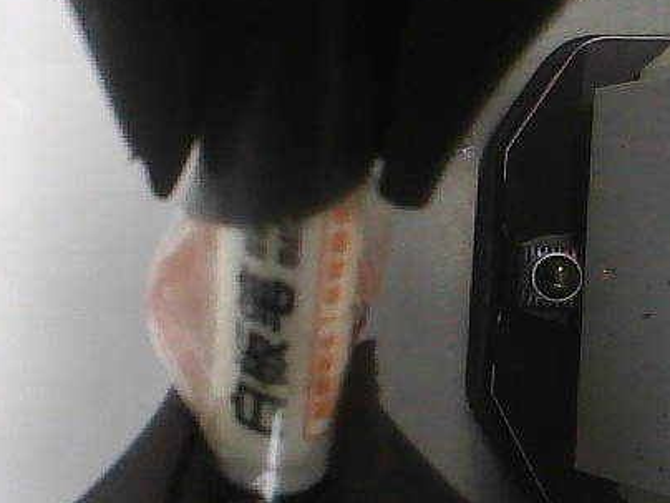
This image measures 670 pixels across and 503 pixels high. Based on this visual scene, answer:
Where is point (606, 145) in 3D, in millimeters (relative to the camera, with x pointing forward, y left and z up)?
(767, -244, 96)

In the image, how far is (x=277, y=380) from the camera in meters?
0.090

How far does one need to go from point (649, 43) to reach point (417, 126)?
0.864 m

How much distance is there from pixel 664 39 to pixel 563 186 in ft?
0.600

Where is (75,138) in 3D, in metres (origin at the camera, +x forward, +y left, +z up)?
(0.296, 0.095, 0.042)

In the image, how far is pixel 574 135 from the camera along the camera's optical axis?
2.775 ft

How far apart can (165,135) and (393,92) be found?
0.074ft

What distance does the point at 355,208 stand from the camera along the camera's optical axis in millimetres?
82

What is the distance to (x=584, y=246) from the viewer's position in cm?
79.2

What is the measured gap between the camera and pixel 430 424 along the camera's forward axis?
0.911 m

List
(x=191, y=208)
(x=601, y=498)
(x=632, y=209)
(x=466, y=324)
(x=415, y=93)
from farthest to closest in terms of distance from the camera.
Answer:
(x=466, y=324) > (x=601, y=498) > (x=632, y=209) > (x=191, y=208) > (x=415, y=93)

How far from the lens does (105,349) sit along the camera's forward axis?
310 millimetres

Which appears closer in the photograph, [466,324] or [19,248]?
[19,248]

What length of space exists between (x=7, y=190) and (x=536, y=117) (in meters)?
0.690

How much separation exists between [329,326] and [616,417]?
665 mm

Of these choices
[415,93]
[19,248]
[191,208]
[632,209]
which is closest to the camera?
[415,93]

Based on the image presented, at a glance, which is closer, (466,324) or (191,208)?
(191,208)

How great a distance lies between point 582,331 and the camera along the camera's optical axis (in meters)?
0.773

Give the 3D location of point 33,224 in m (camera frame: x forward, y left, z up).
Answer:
(0.284, 0.107, 0.009)

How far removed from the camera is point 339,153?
0.074 metres

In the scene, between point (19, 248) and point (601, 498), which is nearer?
point (19, 248)

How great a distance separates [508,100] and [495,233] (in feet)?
0.586

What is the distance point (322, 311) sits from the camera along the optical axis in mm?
87
